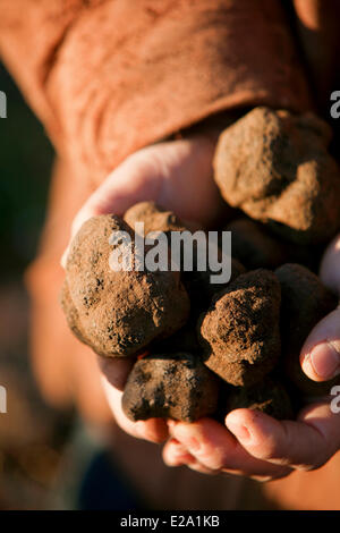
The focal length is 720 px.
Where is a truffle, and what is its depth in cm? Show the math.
Pixel: (118, 293)
Opposite edges: (76, 235), (152, 339)
Span in the image = sqrt((152 - 76)^2 + (339 - 235)^2) = 129 px
True span: about 5.7 cm
Depth = focal length * true span / span in the image = 720 * 5.7 / 129 = 31.8 cm
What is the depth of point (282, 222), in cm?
38.2
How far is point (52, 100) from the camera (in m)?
0.451
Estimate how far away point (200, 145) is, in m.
0.415
